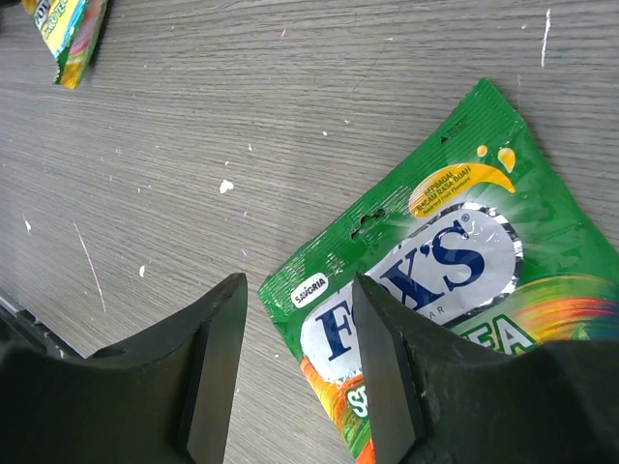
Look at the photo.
1. If the green packet near (471, 232) were nudged slightly to the left in the image, would the gap between it and the Spring Tea packet near (68, 23) in the photo shrink? Return JSON.
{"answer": "yes"}
2. If the green packet near (471, 232) drifted to the left in the image and the Spring Tea packet near (68, 23) didn't move, would the two get closer horizontally? Return JSON.
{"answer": "yes"}
